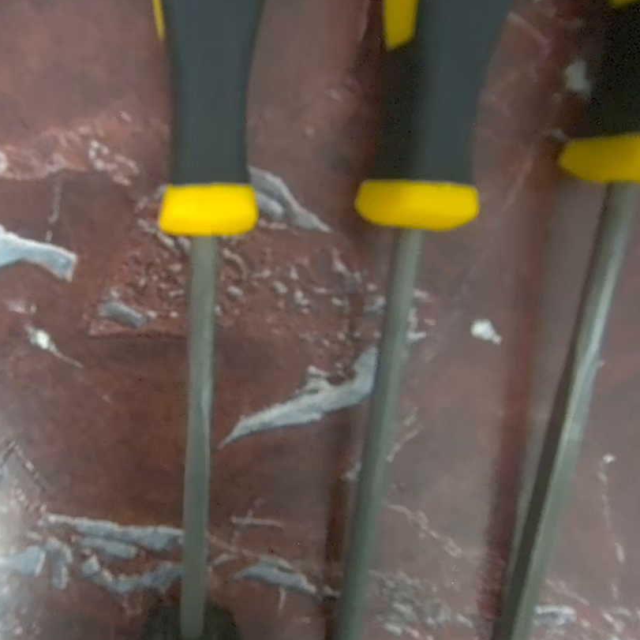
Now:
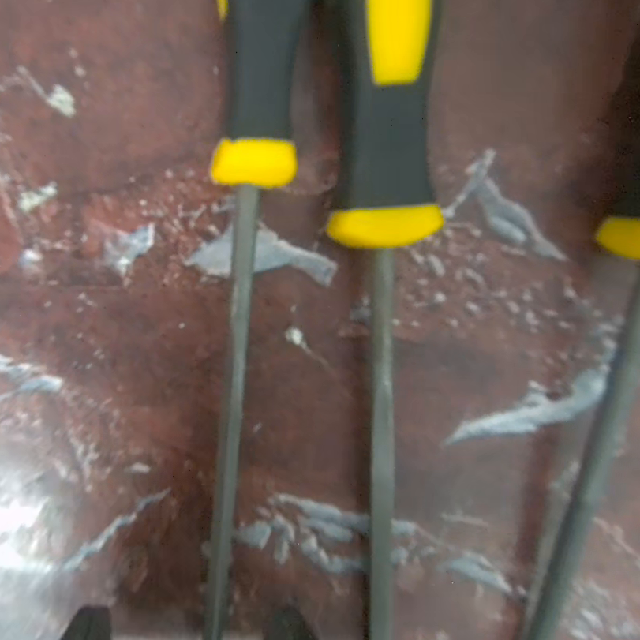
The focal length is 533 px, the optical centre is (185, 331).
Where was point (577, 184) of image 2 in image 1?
[331, 146]
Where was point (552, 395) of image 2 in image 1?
[333, 379]
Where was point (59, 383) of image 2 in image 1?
out of view
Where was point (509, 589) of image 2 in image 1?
[314, 590]
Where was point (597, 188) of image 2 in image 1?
[353, 148]
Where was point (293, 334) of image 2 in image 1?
[39, 337]
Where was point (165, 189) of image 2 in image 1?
out of view
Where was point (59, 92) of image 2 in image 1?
out of view
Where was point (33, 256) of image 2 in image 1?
out of view
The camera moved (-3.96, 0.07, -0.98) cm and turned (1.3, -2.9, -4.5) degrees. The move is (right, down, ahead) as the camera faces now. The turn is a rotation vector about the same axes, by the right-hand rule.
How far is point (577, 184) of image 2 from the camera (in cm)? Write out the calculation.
Match in image 1: (331, 146)
Lens distortion: small, but non-square pixels can throw off triangulation
Depth by eye ≈ 9.4 cm
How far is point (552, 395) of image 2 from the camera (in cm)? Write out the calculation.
Match in image 1: (333, 379)
Lens distortion: small
Corrected for the turn = (333, 379) rotated by (-1.3, 2.9, 4.5) degrees = (358, 405)
Shift in x = 358 − 552 = -194 px
Pixels from centre = 358 − 185 = 173 px
Depth = (focal length × move right − pixels from centre × move ahead) ÷ shift = (533 × (-3.96) − 173 × (-0.98)) ÷ (-194) = (-2110.68 − (-169.54)) ÷ (-194) = -1941.14 ÷ (-194) = 10.0 cm
